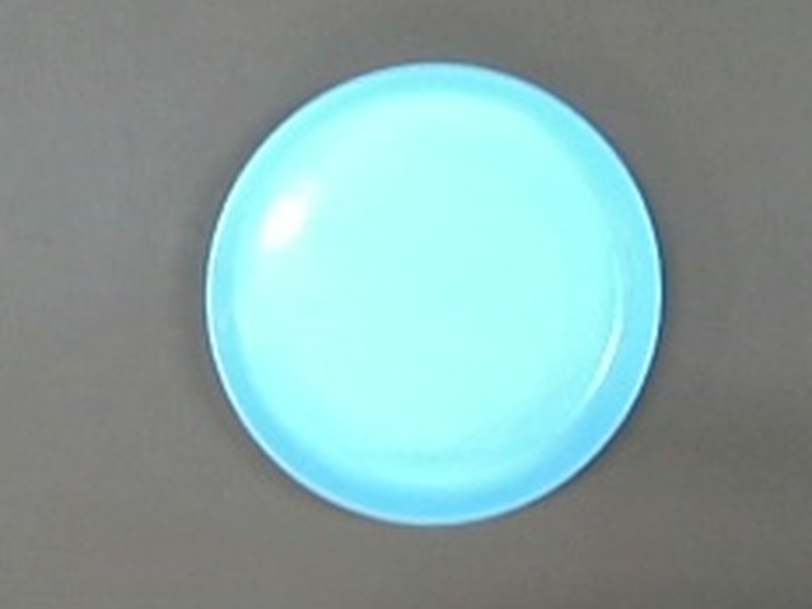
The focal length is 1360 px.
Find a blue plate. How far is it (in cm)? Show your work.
Pixel: (432, 288)
Opposite edges: (434, 64), (434, 523)
Size in the image = 523 - 64 = 459 px
Actual size ≈ 18.6 cm
Distance = focal length * actual size / size in the image = 1360 * 18.6 / 459 = 55.1 cm
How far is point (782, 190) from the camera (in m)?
0.560
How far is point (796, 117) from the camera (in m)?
0.556
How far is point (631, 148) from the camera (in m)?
0.560
